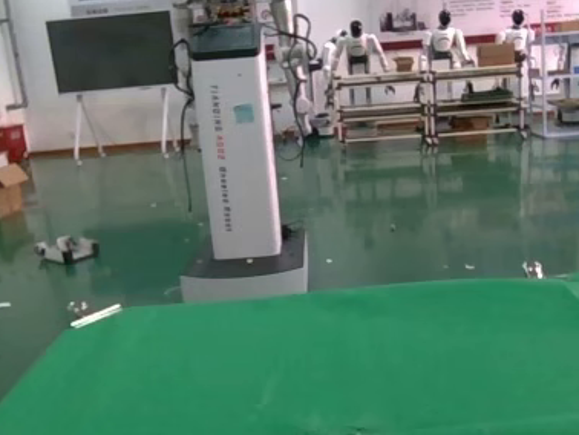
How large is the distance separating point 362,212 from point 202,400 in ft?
11.296

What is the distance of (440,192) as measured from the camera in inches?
172.99

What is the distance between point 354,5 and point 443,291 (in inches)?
248.19

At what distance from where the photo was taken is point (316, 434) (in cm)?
58.1

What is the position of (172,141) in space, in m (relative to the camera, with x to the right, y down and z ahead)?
(-1.331, -0.861, 6.937)

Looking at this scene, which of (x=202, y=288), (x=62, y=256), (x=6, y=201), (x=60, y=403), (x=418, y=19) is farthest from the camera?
(x=418, y=19)

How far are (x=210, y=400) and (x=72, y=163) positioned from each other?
649.2 cm

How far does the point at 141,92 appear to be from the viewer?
6897 mm

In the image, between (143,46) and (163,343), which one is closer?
(163,343)

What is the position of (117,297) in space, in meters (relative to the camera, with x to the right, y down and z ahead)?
(-0.909, 0.427, 3.204)

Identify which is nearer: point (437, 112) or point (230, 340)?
point (230, 340)

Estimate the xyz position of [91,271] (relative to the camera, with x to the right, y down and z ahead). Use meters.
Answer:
(-1.176, 0.325, 3.604)

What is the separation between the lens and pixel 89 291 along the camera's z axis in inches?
131.04

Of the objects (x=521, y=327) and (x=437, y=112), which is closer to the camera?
(x=521, y=327)

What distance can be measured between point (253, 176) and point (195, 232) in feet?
5.961

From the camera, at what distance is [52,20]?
22.655 ft

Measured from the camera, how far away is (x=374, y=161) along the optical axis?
5.500 metres

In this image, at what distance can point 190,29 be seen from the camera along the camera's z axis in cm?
243.1

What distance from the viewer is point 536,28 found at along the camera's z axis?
6.489m

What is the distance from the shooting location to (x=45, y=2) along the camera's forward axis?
6887 millimetres

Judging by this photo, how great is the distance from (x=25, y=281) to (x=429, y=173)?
10.225 ft

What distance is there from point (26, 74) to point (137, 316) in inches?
278.50

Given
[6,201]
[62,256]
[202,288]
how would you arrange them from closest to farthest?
[202,288] < [62,256] < [6,201]
